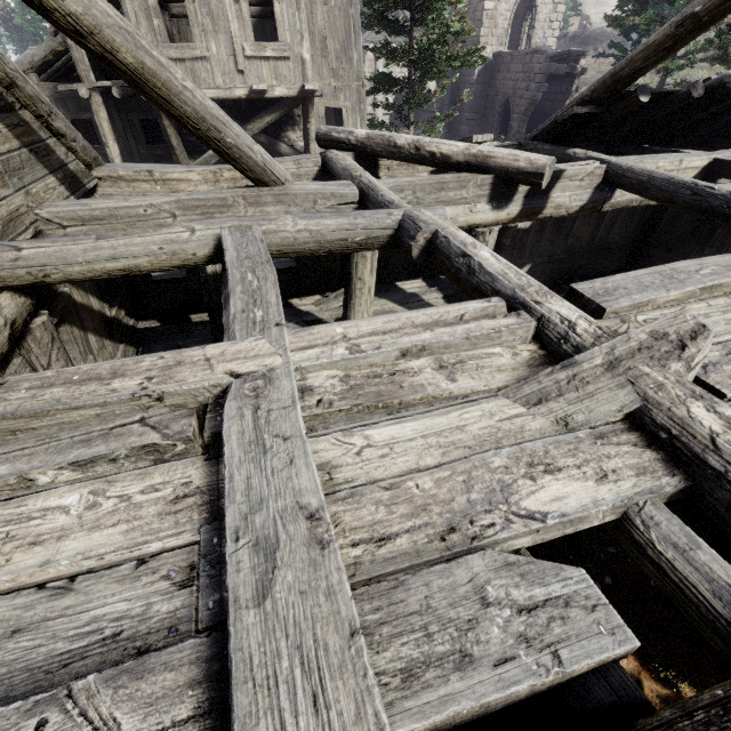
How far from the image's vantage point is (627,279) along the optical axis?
287cm

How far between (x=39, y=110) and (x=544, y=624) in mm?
7403

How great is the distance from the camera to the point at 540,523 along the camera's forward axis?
1.52 metres

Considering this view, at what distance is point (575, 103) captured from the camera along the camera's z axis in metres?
7.10

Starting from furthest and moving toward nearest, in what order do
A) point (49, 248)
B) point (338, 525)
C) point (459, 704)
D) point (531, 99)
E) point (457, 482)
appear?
point (531, 99), point (49, 248), point (457, 482), point (338, 525), point (459, 704)

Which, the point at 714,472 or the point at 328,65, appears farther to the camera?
the point at 328,65

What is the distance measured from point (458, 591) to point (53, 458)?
1.89 metres

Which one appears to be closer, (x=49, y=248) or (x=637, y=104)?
(x=49, y=248)

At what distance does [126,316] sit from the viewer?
7.54 meters

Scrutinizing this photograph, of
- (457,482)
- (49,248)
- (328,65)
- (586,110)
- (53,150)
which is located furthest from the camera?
(328,65)

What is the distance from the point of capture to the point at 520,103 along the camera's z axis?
910 inches

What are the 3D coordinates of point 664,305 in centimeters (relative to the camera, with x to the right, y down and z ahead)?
(223, -45, 273)

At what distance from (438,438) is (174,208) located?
15.7 ft

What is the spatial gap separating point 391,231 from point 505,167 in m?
3.00

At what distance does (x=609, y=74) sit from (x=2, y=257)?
9.10 metres

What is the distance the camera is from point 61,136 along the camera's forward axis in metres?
5.36

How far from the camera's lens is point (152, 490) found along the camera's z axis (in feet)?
5.51

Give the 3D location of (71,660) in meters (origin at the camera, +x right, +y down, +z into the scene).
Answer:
(-0.97, 0.98, 1.21)

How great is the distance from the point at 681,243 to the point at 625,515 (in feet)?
40.0

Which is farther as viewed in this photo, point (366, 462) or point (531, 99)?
point (531, 99)

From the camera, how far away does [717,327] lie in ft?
8.20

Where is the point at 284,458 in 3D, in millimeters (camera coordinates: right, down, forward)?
(-361, 418, 1640)

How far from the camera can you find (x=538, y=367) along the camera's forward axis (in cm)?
232
